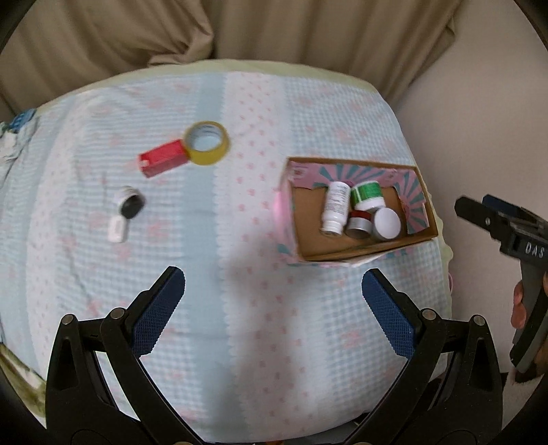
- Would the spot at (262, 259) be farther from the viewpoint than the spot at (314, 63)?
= nope
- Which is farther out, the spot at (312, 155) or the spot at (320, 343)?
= spot at (312, 155)
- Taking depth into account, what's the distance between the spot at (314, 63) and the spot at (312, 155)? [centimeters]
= 53.5
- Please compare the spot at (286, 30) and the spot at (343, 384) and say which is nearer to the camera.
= spot at (343, 384)
